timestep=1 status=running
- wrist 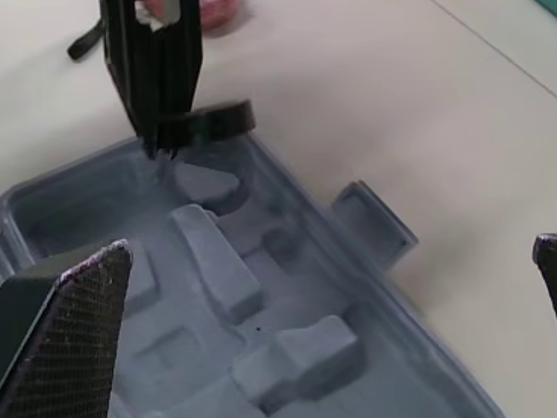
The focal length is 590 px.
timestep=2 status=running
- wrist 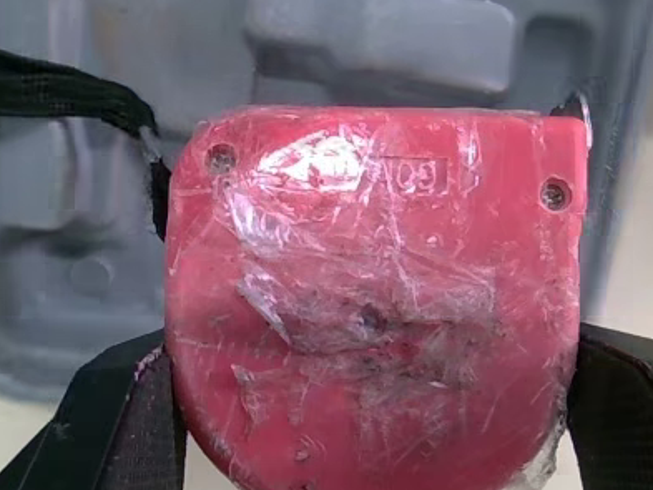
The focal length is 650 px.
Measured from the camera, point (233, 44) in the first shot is 34.9 cm away.
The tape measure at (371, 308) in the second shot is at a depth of 8.4 cm.
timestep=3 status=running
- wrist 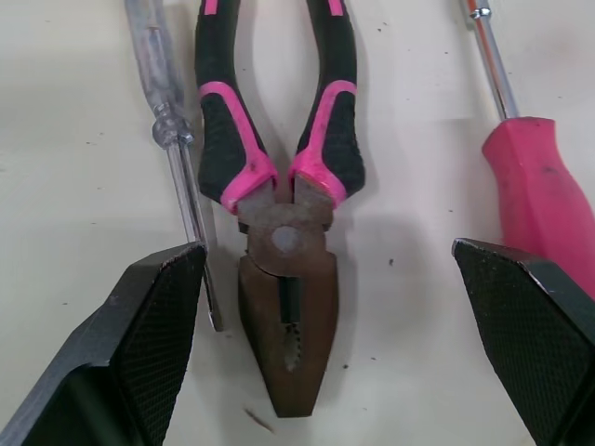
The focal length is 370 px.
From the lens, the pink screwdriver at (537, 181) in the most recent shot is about 10.0 cm away.
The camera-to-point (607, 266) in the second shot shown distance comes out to 11.9 cm.
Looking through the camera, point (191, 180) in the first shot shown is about 27.4 cm away.
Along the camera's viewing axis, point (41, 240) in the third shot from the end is 25.3 cm out.
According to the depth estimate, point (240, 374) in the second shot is 8.4 cm from the camera.
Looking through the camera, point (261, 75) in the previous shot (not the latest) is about 11.7 cm away.
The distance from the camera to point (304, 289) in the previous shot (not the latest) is 8.4 cm.
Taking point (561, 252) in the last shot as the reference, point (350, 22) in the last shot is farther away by 3.3 cm.
